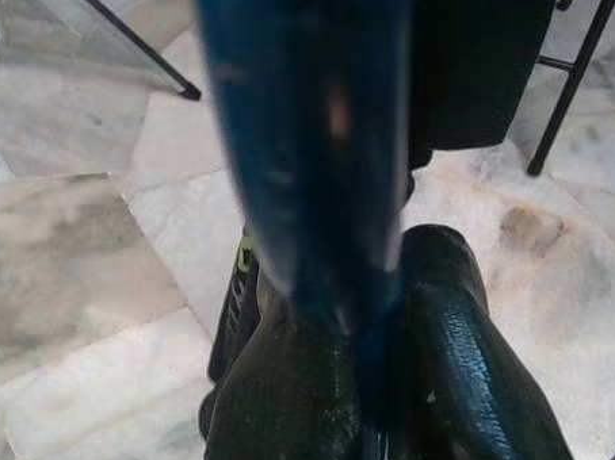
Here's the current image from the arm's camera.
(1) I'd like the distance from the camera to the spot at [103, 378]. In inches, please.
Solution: Relative to the camera, the spot at [103, 378] sits at a depth of 31.1 in.
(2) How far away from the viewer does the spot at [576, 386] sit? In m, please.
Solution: The depth of the spot at [576, 386] is 0.781 m.
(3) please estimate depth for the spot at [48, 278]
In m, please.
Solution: The spot at [48, 278] appears at a camera distance of 0.853 m.
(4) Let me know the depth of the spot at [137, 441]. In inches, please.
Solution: In camera coordinates, the spot at [137, 441] has a depth of 29.7 in.
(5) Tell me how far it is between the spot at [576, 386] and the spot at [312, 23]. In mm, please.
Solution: A string stretched from the spot at [576, 386] to the spot at [312, 23] would measure 848 mm.
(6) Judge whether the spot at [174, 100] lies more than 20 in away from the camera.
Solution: Yes
